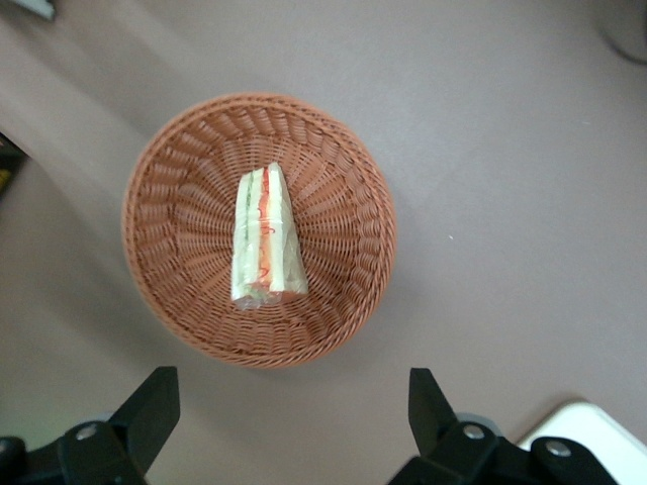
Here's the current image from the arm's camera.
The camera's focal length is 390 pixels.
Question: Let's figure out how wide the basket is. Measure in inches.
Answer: 11.5 inches

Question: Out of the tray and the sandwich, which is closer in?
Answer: the sandwich

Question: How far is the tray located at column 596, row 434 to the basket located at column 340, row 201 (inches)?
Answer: 16.7 inches

